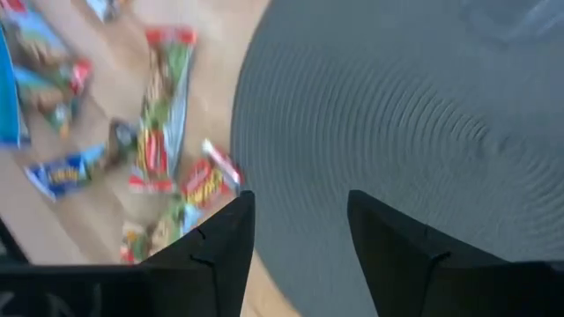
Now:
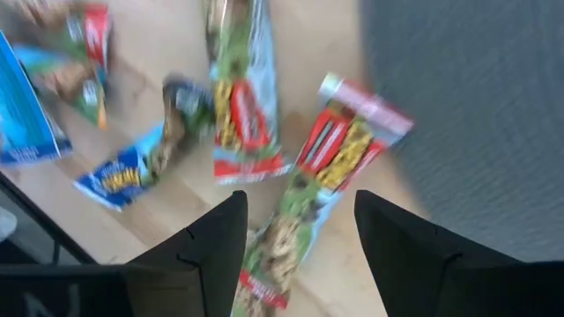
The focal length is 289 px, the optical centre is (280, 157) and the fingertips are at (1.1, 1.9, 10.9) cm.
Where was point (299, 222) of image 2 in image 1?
[172, 222]
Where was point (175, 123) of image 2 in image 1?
[113, 146]
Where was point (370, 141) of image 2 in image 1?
[221, 182]
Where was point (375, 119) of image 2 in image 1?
[226, 170]
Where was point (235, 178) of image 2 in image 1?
[142, 190]
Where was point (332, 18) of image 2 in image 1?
[219, 108]
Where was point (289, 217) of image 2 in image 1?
[166, 217]
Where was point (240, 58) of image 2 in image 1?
[159, 120]
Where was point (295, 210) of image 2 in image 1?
[172, 214]
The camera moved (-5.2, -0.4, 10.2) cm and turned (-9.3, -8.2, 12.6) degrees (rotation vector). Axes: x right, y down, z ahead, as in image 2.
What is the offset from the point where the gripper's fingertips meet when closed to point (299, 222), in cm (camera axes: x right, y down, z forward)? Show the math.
Same point in image 1: (172, 222)
Lens distortion: small
With the camera's turn undone = (172, 222) rotated by (9.3, 8.2, -12.6) degrees = (230, 189)
Shift in x = 230 − 299 = -69 px
Pixels from centre = 230 − 280 = -50 px
Depth = (focal length × move right − pixels from centre × move ahead) ÷ shift = (289 × (-5.2) − (-50) × 10.2) ÷ (-69) = (-1502.8 − (-510)) ÷ (-69) = -992.8 ÷ (-69) = 14.4 cm
Right of the camera = (x − centre x) × depth ÷ focal length = (299 − 280) × 14.4 ÷ 289 = 0.9 cm
Down from the camera = (y − centre y) × depth ÷ focal length = (222 − 157) × 14.4 ÷ 289 = 3.2 cm
From the fingertips = (right, down, depth) − fingertips = (0.9, 3.2, 14.4) − (1.1, 1.9, 10.9) = (-0.2, 1.3, 3.5) cm
Would the fingertips close on that exact spot? no
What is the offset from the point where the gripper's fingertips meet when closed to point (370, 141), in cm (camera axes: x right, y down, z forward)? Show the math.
Same point in image 1: (221, 182)
Lens distortion: small
With the camera's turn undone = (221, 182) rotated by (9.3, 8.2, -12.6) degrees = (265, 143)
Shift in x = 265 − 370 = -105 px
Pixels from centre = 265 − 280 = -15 px
Depth = (focal length × move right − pixels from centre × move ahead) ÷ shift = (289 × (-5.2) − (-15) × 10.2) ÷ (-105) = (-1502.8 − (-153)) ÷ (-105) = -1349.8 ÷ (-105) = 12.9 cm
Right of the camera = (x − centre x) × depth ÷ focal length = (370 − 280) × 12.9 ÷ 289 = 4.0 cm
Down from the camera = (y − centre y) × depth ÷ focal length = (141 − 157) × 12.9 ÷ 289 = -0.7 cm
From the fingertips = (right, down, depth) − fingertips = (4.0, -0.7, 12.9) − (1.1, 1.9, 10.9) = (2.9, -2.6, 2.0) cm
Would the fingertips close on that exact spot? no
